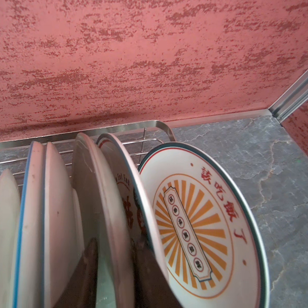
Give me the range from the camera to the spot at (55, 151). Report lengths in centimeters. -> I'd estimate 11.7 cm.
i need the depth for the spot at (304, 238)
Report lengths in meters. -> Its depth is about 0.349 m.
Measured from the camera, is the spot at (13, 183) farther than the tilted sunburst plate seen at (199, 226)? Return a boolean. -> False
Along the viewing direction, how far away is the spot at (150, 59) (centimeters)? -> I'd say 28.3 cm.
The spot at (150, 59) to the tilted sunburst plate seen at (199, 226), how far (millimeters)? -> 237 mm or so.
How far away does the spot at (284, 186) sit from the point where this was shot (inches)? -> The camera is 15.5 in from the spot at (284, 186).
